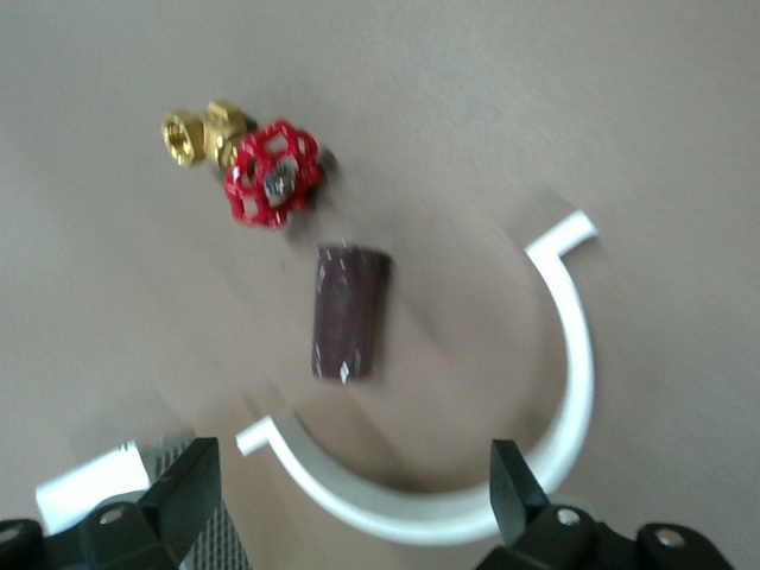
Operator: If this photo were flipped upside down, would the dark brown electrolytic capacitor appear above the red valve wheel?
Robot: Yes
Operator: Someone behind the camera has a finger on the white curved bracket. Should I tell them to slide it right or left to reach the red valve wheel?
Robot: Left
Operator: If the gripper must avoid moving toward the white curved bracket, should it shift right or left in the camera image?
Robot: Left
